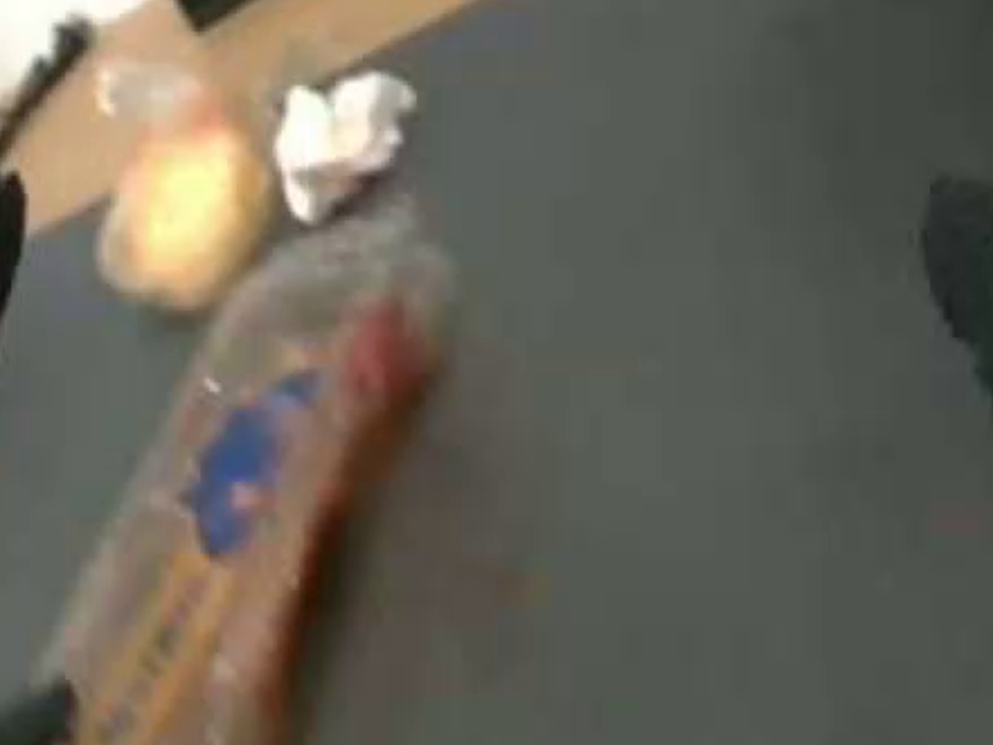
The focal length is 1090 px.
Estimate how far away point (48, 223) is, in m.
0.739
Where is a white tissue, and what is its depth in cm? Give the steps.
Pixel: (341, 136)
Edges: (296, 87), (372, 174)
Size in pixels = sqrt((372 - 296)**2 + (174 - 87)**2) = 116 px
Physical size ~ 5.3 cm
Distance from the camera = focal length * physical size / size in pixels = 1090 * 5.3 / 116 = 49.8 cm
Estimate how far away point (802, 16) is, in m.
0.374
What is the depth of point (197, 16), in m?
0.787
